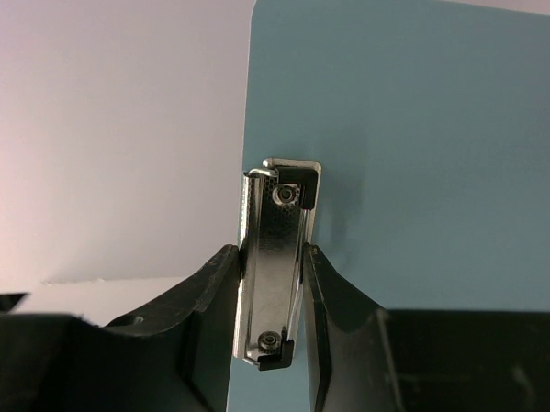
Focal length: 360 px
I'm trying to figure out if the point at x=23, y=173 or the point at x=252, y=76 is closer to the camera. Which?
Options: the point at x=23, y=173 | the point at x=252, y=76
the point at x=252, y=76
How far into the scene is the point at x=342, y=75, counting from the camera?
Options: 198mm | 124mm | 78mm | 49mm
124mm
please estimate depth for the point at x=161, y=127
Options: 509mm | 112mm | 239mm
509mm
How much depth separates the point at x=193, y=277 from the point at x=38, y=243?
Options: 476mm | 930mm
476mm
